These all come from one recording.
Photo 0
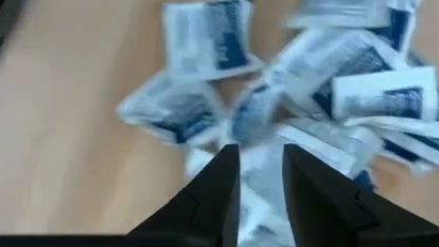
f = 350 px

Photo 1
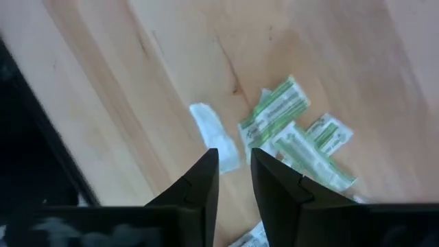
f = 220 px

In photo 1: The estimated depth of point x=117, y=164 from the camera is 20.5 centimeters.
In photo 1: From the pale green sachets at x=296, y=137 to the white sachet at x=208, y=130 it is 6.0 centimeters.
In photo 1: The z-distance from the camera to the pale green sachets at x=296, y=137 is 14.1 centimeters.
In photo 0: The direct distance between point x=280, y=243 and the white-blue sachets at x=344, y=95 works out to 7.8 centimeters.
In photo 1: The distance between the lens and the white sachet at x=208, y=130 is 16.2 centimeters.
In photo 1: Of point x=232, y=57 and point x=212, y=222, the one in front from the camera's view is point x=212, y=222.
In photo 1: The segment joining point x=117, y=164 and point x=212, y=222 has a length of 15.6 centimeters.
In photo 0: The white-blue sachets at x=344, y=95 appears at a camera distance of 15.6 centimeters.
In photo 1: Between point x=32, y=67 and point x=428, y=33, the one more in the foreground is point x=428, y=33.
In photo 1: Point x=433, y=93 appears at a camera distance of 11.7 centimeters.
